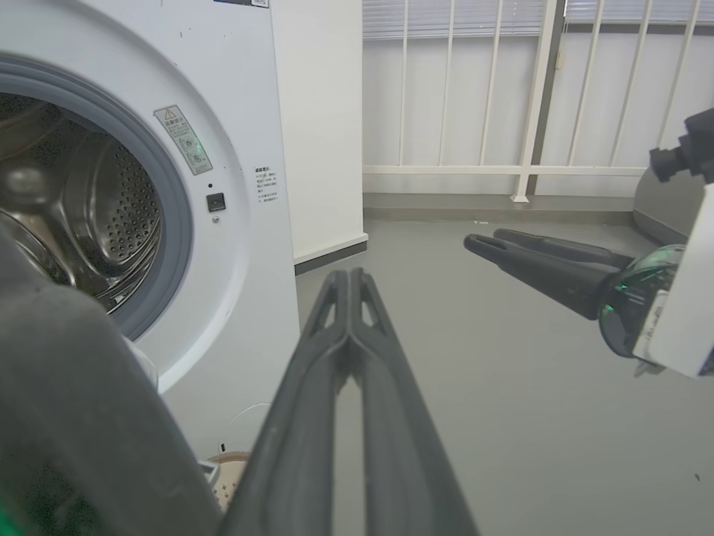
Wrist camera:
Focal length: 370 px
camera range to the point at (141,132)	39.2 centimeters
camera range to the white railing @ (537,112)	144.8 centimeters
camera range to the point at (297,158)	117.1 centimeters
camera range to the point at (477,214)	165.0 centimeters
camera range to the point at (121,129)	37.7 centimeters
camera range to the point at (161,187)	42.9 centimeters
